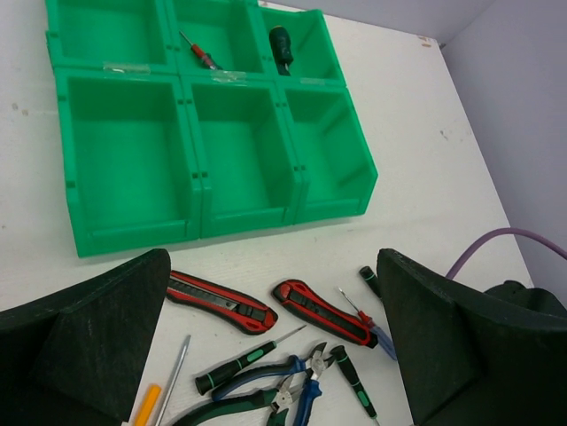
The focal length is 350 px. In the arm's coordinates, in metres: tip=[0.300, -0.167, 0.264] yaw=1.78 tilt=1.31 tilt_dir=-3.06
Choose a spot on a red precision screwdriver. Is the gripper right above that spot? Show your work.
Red precision screwdriver: pixel (205, 58)
Where the gripper would land: (177, 319)
Gap right in the picture ≈ -0.007 m (measured in the arm's xy plane; from this camera angle, the point appears right of the landing spot)
Gap up in the picture ≈ 0.349 m
Picture right, in the arm's axes = (cos(yaw), sin(yaw)) = (cos(1.78), sin(1.78)) = (-0.208, 0.978)
Picture up, in the arm's axes = (-sin(yaw), cos(yaw)) = (-0.978, -0.208)
Move = gap right × picture right + gap up × picture up = -0.007 × (-0.208, 0.978) + 0.349 × (-0.978, -0.208) = (-0.340, -0.079) m
New position = tip + move = (0.300, -0.167) + (-0.340, -0.079) = (-0.040, -0.246) m
Distance to move = √((-0.340)² + (-0.079)²) = 0.349 m
Lined up (within 0.02 m)? 0.349 ≥ 0.02, so no
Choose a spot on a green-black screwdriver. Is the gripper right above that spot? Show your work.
Green-black screwdriver: pixel (215, 377)
Where the gripper would land: (177, 319)
Gap right in the picture ≈ 0.043 m
Gap up in the picture ≈ -0.057 m
Picture right, in the arm's axes = (cos(yaw), sin(yaw)) = (cos(1.78), sin(1.78)) = (-0.208, 0.978)
Picture up, in the arm's axes = (-sin(yaw), cos(yaw)) = (-0.978, -0.208)
Move = gap right × picture right + gap up × picture up = 0.043 × (-0.208, 0.978) + (-0.057) × (-0.978, -0.208) = (0.047, 0.054) m
New position = tip + move = (0.300, -0.167) + (0.047, 0.054) = (0.347, -0.113) m
Distance to move = √(0.047² + 0.054²) = 0.072 m
Lined up (within 0.02 m)? 0.072 ≥ 0.02, so no
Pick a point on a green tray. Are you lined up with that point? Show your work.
Green tray: pixel (133, 181)
Where the gripper would land: (177, 319)
Gap right in the picture ≈ -0.068 m
Gap up in the picture ≈ 0.150 m
Picture right, in the arm's axes = (cos(yaw), sin(yaw)) = (cos(1.78), sin(1.78)) = (-0.208, 0.978)
Picture up, in the arm's axes = (-sin(yaw), cos(yaw)) = (-0.978, -0.208)
Move = gap right × picture right + gap up × picture up = -0.068 × (-0.208, 0.978) + 0.150 × (-0.978, -0.208) = (-0.133, -0.098) m
New position = tip + move = (0.300, -0.167) + (-0.133, -0.098) = (0.167, -0.265) m
Distance to move = √((-0.133)² + (-0.098)²) = 0.165 m
Lined up (within 0.02 m)? 0.165 ≥ 0.02, so no
